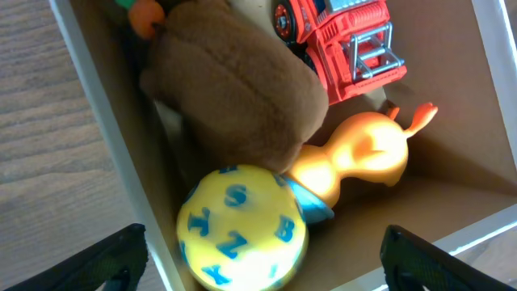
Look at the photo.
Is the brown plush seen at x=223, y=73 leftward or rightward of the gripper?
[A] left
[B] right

[A]

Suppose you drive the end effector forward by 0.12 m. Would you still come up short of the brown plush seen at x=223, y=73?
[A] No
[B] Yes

[A]

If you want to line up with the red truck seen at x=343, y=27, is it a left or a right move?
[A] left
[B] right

[B]

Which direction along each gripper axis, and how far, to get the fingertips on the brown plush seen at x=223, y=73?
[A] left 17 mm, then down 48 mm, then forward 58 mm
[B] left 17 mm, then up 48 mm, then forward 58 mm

[B]

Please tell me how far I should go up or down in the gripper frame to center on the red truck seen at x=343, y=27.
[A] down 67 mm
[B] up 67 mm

[B]

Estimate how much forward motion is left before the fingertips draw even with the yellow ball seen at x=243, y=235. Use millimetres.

16 mm

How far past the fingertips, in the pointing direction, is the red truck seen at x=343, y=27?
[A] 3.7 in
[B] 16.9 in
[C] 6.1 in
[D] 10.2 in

[A]

